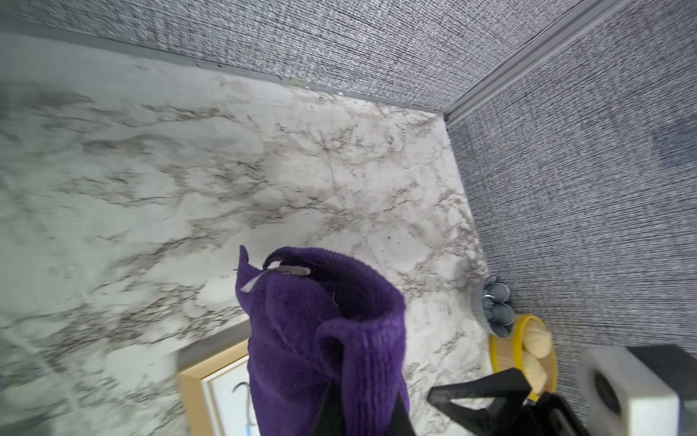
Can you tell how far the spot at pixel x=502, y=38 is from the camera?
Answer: approx. 486 millimetres
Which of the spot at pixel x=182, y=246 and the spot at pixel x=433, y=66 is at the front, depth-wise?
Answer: the spot at pixel x=182, y=246
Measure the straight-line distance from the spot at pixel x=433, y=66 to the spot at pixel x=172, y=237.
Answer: approx. 534 millimetres
